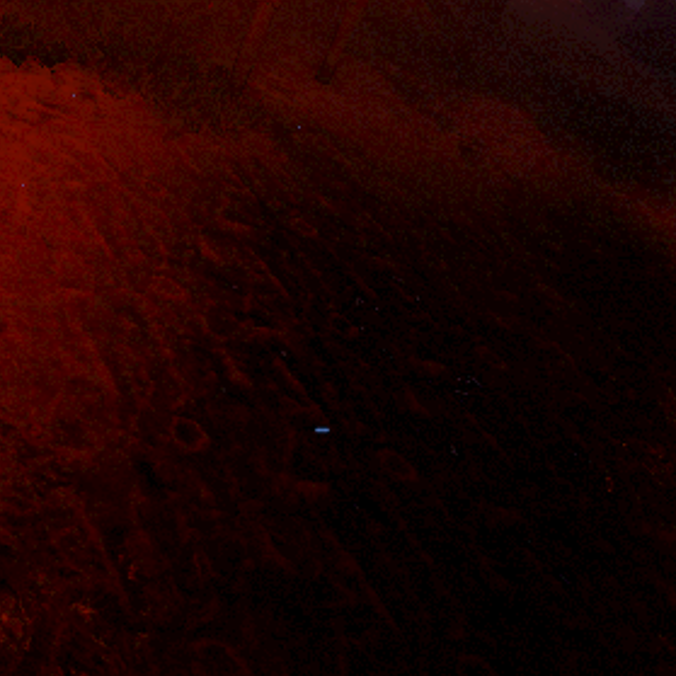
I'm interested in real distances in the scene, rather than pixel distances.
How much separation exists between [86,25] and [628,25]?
19603mm

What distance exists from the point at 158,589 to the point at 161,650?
21cm

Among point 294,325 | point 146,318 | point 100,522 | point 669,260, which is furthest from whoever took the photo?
point 669,260

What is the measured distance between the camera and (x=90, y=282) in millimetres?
3559

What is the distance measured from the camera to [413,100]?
8.32 m

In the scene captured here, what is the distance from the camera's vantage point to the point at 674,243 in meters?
8.20

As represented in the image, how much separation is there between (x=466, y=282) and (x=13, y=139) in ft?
9.94

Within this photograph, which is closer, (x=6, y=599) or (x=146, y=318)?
(x=6, y=599)

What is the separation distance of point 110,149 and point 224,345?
5.86 feet

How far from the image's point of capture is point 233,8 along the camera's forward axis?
754 centimetres

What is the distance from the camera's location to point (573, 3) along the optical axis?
21854mm

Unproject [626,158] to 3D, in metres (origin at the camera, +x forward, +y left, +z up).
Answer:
(10.27, -3.44, 2.19)

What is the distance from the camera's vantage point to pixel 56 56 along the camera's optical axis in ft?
17.2

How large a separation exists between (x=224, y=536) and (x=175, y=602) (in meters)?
0.36

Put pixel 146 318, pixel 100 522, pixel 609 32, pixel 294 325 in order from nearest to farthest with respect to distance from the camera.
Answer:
pixel 100 522, pixel 146 318, pixel 294 325, pixel 609 32

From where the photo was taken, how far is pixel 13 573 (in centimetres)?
227

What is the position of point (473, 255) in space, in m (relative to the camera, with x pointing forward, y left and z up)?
(5.82, -0.93, 0.58)

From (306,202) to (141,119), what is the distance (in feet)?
4.11

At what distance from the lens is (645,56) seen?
1809 centimetres

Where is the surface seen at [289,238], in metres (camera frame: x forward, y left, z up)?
(4.77, 0.33, 0.60)

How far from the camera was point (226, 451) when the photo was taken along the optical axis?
311cm

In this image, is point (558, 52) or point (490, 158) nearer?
point (490, 158)
